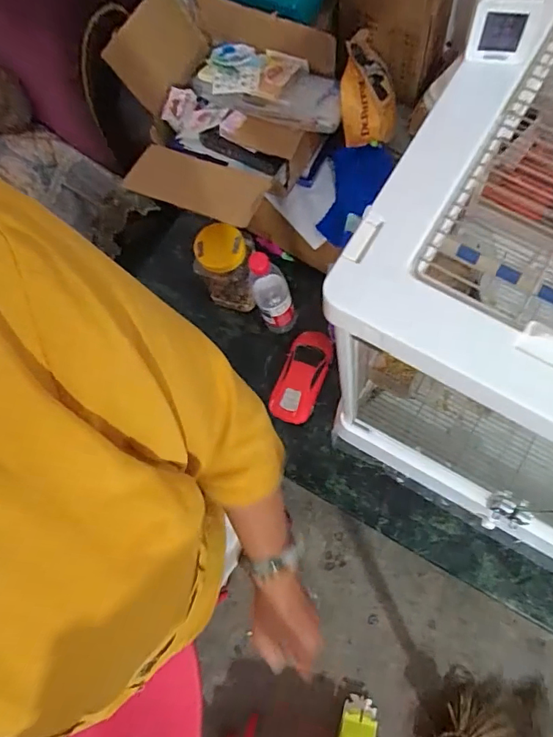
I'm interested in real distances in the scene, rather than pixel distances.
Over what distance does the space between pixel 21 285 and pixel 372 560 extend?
3.851ft

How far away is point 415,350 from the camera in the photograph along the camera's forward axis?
0.297 m

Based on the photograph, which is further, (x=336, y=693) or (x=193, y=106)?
(x=336, y=693)

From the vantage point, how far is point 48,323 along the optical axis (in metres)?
0.216

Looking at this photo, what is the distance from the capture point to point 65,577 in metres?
0.247

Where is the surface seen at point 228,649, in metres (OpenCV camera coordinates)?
(-0.124, 0.761, 1.160)

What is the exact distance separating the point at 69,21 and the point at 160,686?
1483mm

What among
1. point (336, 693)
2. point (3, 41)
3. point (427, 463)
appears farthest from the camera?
point (3, 41)

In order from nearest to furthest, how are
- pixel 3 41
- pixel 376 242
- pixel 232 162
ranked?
1. pixel 376 242
2. pixel 232 162
3. pixel 3 41

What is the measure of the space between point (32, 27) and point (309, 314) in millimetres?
906

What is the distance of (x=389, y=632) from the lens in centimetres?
109.3

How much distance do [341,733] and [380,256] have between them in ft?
3.861

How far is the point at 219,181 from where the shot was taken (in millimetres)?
807

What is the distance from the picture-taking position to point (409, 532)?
0.762 meters

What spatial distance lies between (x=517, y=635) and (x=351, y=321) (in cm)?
118.4

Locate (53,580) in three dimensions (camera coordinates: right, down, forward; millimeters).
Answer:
(-114, 113, 243)

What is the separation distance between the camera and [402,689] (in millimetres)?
1042

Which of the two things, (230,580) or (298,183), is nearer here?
(298,183)

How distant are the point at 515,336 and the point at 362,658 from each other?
44.39 inches

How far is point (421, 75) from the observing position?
875mm

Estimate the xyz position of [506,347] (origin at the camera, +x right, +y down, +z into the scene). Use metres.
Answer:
(0.154, -0.014, 0.283)

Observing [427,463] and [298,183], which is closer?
[427,463]

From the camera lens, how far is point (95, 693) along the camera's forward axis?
0.285m
